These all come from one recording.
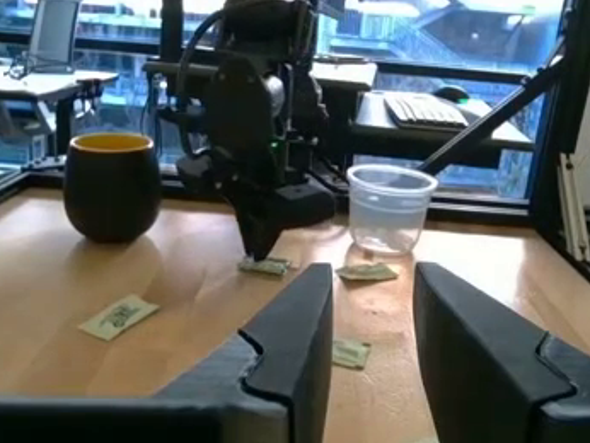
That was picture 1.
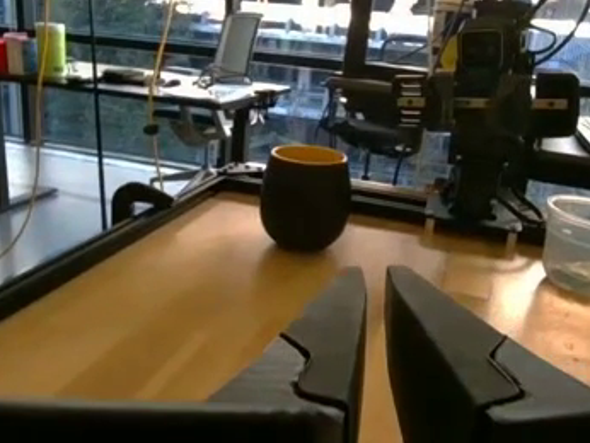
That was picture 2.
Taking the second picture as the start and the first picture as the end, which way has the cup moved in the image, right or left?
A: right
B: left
B
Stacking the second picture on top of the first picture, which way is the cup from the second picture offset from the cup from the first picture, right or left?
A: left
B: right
B
